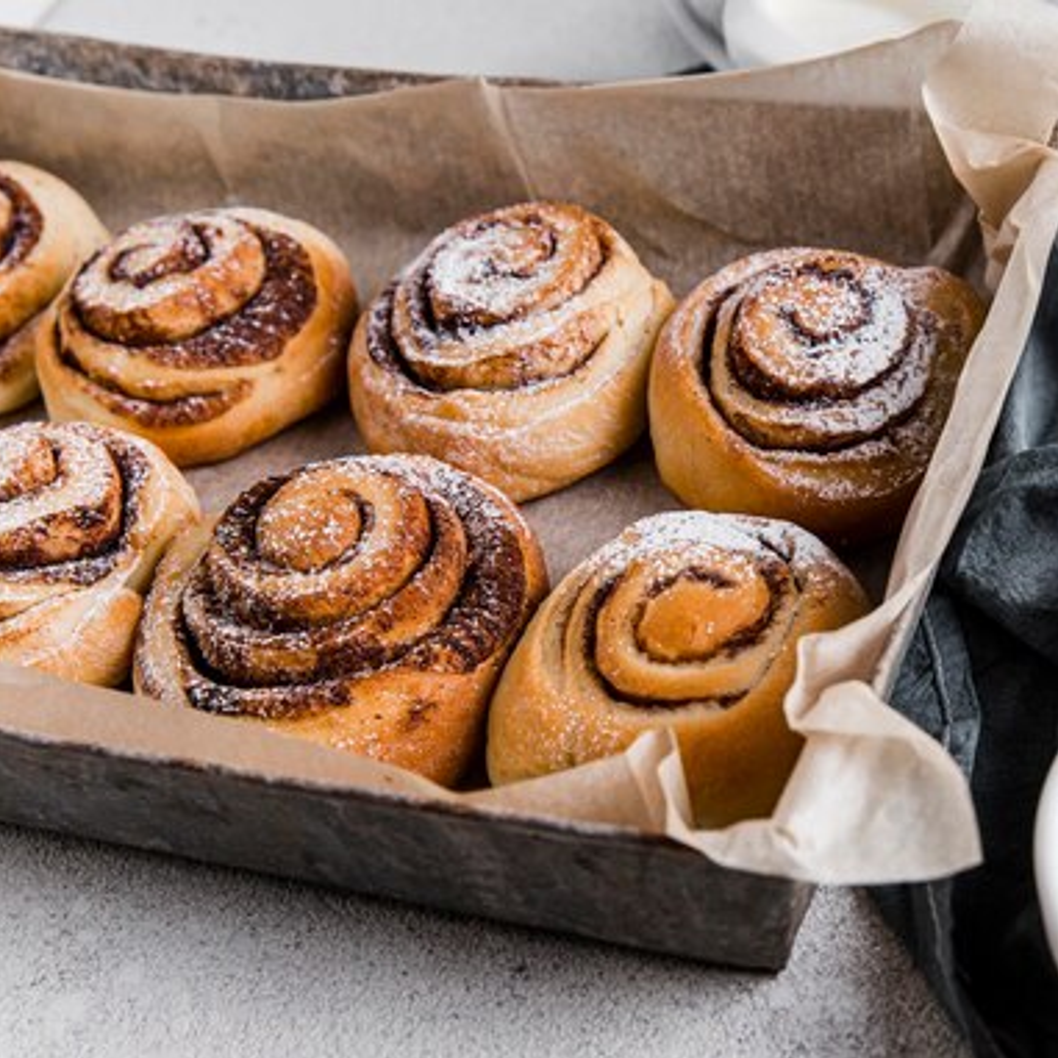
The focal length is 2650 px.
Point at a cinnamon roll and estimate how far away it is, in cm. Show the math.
Pixel: (348, 609)
Endpoints: (140, 634), (545, 587)
Size in pixels = √((545 − 140)² + (634 − 587)²) = 408 px
Real size ≈ 8.3 cm
Distance = focal length × real size / size in pixels = 2650 × 8.3 / 408 = 53.9 cm
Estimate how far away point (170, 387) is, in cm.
60.3
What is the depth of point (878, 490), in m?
0.562
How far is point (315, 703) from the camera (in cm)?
52.5
